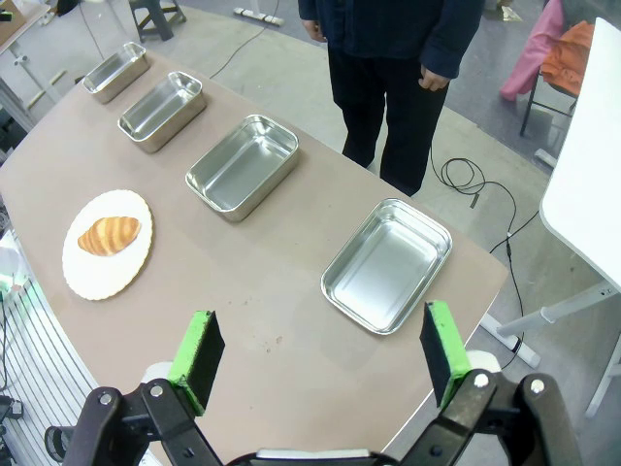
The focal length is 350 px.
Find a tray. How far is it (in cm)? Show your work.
Pixel: (378, 277)
Endpoints: (350, 239), (424, 291)
Size in pixels = sqrt((424 - 350)**2 + (291 - 239)**2) = 90 px
Real size ~ 13.7 cm
Depth = focal length * real size / size in pixels = 350 * 13.7 / 90 = 53.3 cm
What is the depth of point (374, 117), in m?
1.272
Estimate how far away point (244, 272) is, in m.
0.549
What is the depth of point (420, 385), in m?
0.455
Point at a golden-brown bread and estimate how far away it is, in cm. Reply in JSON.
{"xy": [111, 235], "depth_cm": 56.3}
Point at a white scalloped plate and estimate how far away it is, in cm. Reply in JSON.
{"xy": [95, 277], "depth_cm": 56.1}
